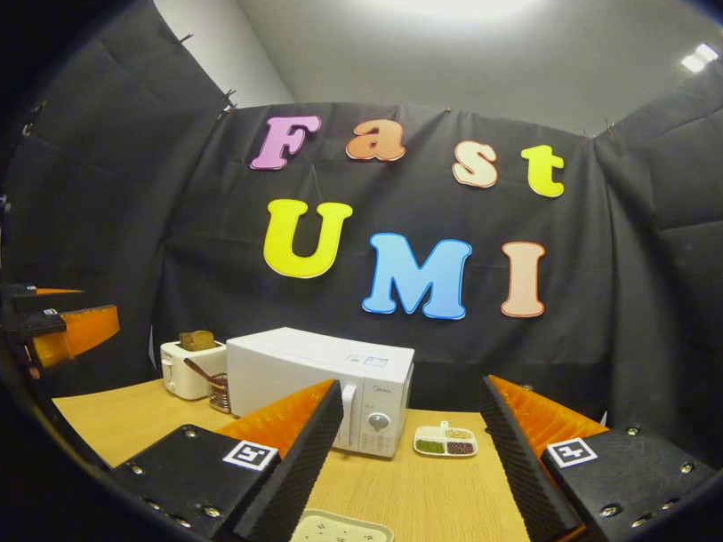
Operator: farther from camera: the spot at pixel (395, 282) or the sticker located at (375, 361)?
Robot: the spot at pixel (395, 282)
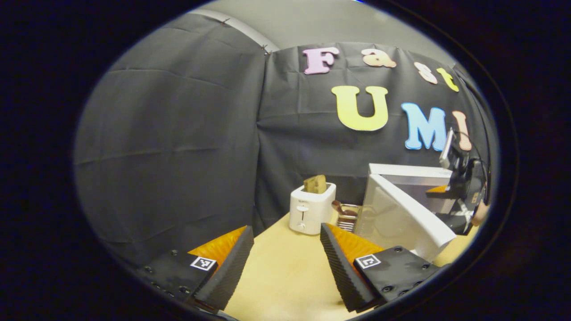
Operator: farther from camera: the spot at pixel (285, 218) or the spot at pixel (326, 160)?
Robot: the spot at pixel (326, 160)
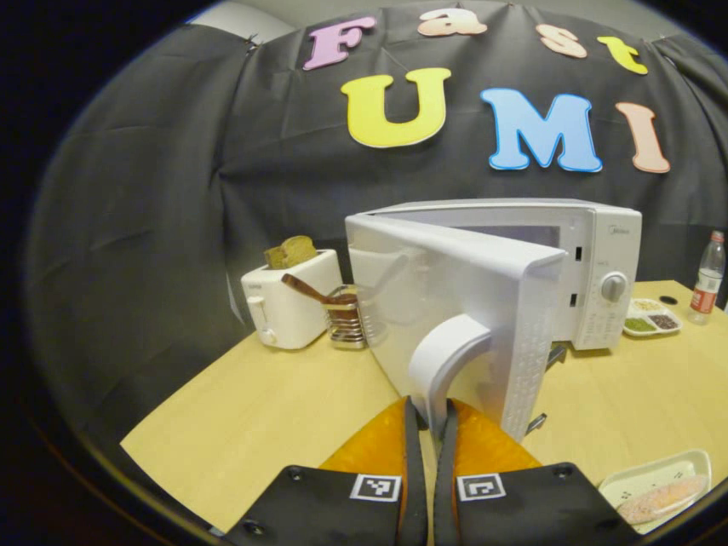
Operator: farther from camera: the spot at pixel (377, 397) or the microwave door located at (446, 308)?
Robot: the spot at pixel (377, 397)
